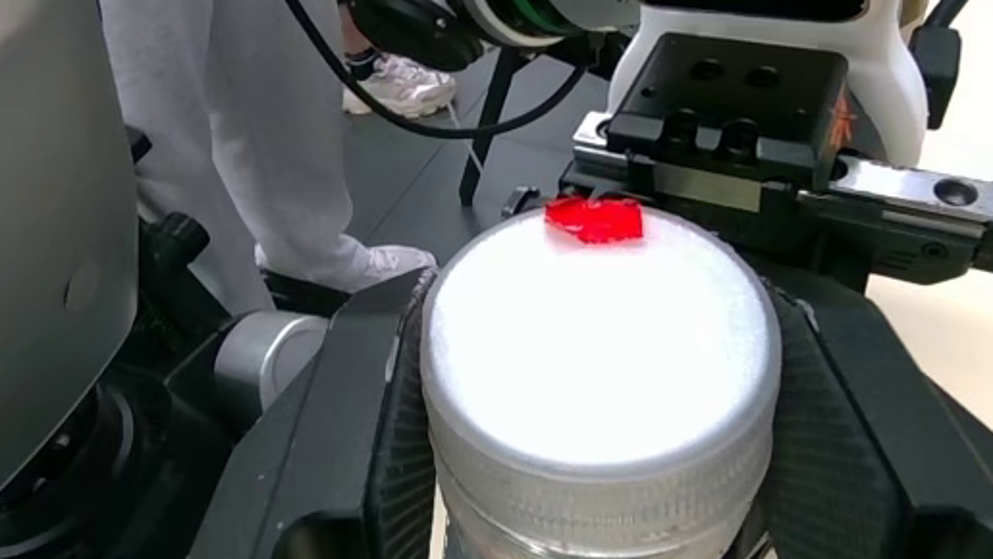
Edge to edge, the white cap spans 1.4 in.
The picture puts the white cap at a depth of 3.1 in.
